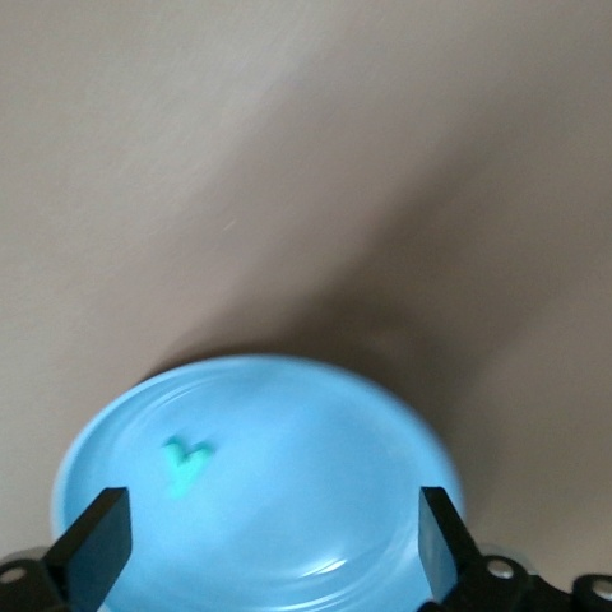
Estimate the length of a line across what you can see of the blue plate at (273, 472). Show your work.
True span ≈ 19.1 cm
Opposite edges: (56, 483), (458, 483)
Span in the image = 458 − 56 = 402 px
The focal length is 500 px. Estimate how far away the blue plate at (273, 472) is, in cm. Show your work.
Depth = focal length × true span / span in the image = 500 × 19.1 / 402 = 23.8 cm
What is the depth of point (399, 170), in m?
0.209
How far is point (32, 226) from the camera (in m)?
0.217
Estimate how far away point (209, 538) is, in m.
0.269
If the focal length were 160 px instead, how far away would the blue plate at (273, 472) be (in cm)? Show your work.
Depth = focal length × true span / span in the image = 160 × 19.1 / 402 = 7.6 cm
